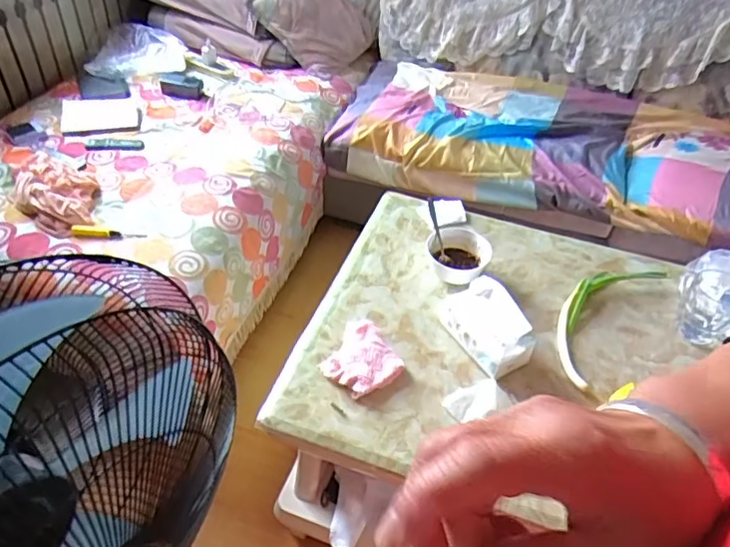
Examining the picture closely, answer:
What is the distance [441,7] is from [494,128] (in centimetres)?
50.0

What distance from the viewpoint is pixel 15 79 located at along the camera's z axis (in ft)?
5.483

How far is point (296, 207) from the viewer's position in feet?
5.339

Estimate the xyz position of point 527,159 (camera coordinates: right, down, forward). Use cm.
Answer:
(46.4, -32.7, 161.2)

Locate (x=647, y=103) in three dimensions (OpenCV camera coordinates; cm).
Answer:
(90.7, -54.5, 180.4)

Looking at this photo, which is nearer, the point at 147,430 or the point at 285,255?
the point at 147,430

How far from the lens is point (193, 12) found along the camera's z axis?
6.382ft

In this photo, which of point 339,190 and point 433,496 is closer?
point 433,496

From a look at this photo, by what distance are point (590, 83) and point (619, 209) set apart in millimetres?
557

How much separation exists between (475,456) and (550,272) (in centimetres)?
105.1

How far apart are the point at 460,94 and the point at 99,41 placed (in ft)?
4.074

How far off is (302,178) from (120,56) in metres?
0.796

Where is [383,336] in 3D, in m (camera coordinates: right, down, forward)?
(0.034, 0.115, 1.025)

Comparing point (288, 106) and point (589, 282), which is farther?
point (288, 106)

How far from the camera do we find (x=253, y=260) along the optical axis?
4.725ft

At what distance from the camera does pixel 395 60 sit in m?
2.015

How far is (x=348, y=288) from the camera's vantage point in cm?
111.6

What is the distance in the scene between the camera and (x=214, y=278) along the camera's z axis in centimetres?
126.3

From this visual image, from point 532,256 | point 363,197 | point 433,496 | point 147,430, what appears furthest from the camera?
point 363,197

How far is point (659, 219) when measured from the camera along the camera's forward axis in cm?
150.2

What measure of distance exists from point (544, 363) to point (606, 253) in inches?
13.51

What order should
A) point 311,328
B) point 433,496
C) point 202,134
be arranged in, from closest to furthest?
point 433,496 < point 311,328 < point 202,134

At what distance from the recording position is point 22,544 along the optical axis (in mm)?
424
